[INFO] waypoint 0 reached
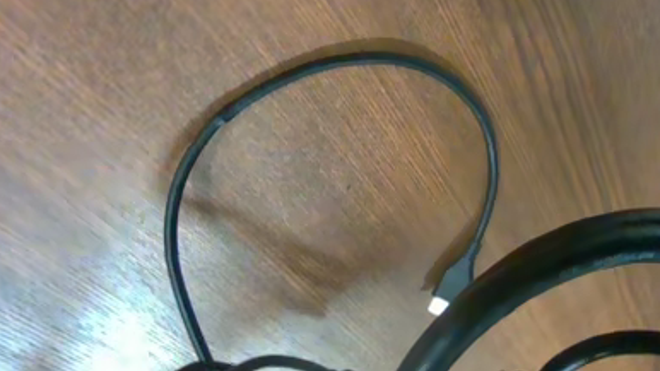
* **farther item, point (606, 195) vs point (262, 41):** point (606, 195)
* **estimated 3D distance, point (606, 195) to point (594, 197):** 1.2 centimetres
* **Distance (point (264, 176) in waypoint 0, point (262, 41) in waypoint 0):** 6.3 centimetres
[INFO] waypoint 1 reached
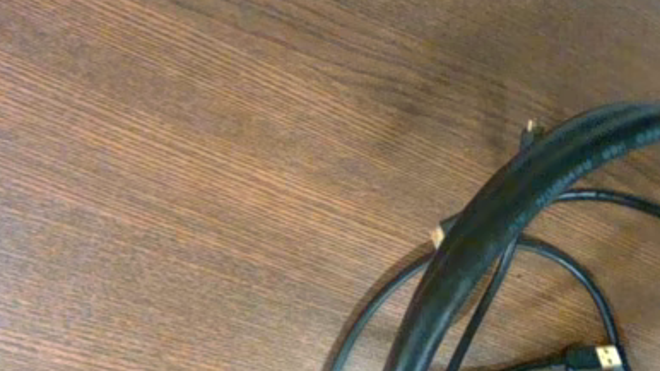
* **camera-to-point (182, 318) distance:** 26.9 centimetres
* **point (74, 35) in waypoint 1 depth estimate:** 26.5 centimetres
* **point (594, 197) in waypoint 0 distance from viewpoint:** 36.6 centimetres
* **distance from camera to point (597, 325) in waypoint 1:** 30.7 centimetres
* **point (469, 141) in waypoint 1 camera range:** 29.6 centimetres
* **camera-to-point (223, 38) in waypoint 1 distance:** 27.6 centimetres
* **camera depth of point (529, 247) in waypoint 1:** 29.8 centimetres
